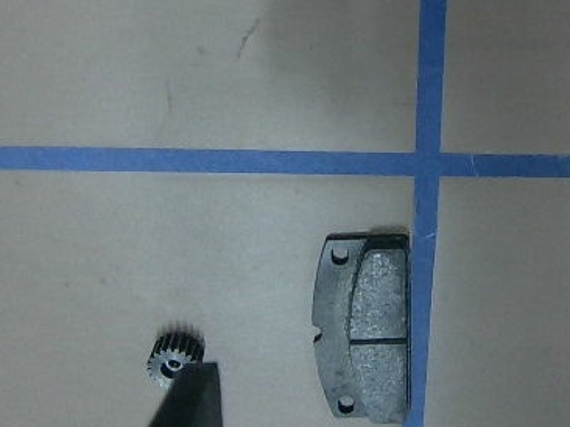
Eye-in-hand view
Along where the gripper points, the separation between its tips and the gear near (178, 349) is 13.7 centimeters.
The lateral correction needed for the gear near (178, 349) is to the left.
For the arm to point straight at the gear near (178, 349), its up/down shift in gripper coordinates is 5.7 centimeters down.
